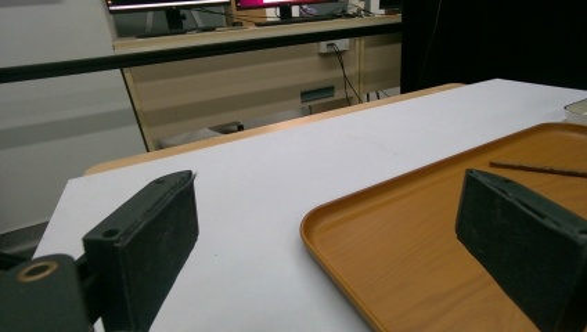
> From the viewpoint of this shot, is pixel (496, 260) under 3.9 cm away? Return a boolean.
false
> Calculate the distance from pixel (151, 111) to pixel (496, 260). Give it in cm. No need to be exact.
142
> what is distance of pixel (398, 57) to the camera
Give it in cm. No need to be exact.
172
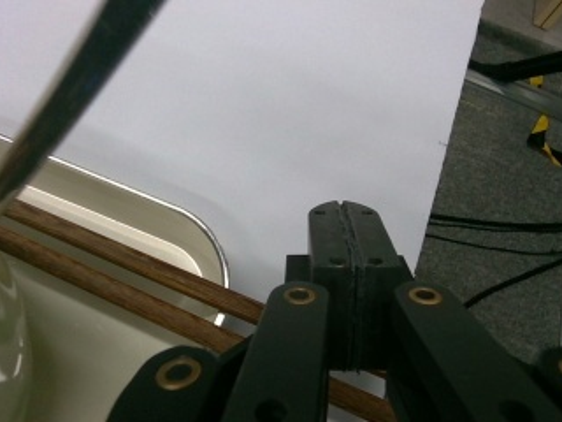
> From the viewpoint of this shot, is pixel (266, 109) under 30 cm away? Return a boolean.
true
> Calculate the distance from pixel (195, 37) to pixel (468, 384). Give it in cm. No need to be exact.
19
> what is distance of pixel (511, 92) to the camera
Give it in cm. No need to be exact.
102
